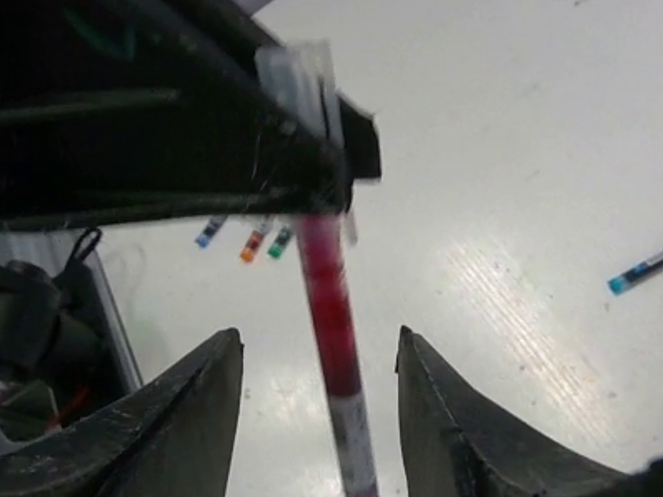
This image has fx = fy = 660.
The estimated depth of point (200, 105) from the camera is 12.6 cm.
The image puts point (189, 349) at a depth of 58.4 cm.
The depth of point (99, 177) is 14.1 cm.
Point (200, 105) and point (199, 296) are 49.4 cm apart.
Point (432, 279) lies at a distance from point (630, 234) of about 15.3 cm.
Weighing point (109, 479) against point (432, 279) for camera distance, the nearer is point (109, 479).
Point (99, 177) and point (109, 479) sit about 8.4 cm from each other.
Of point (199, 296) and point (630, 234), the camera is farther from point (199, 296).
